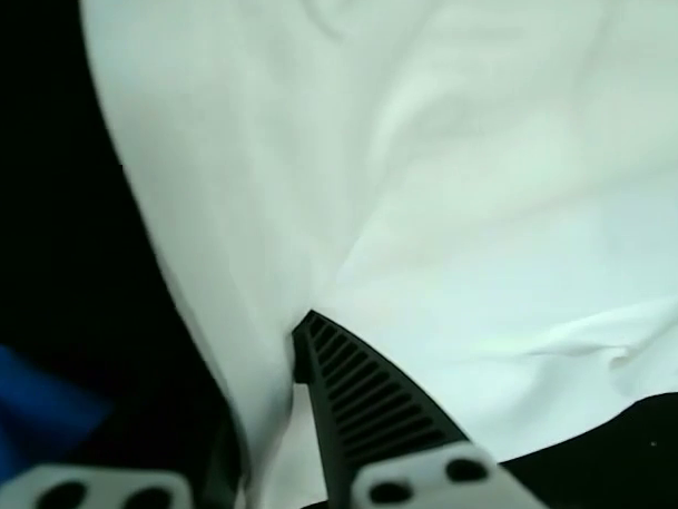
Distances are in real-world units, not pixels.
As the crow flies, point column 353, row 493 to point column 390, row 458 is 1 centimetre.
Looking through the camera, point column 371, row 457 is about 9 centimetres away.
Of point column 18, row 188 and point column 498, row 492, the one nearer the lens is point column 498, row 492.
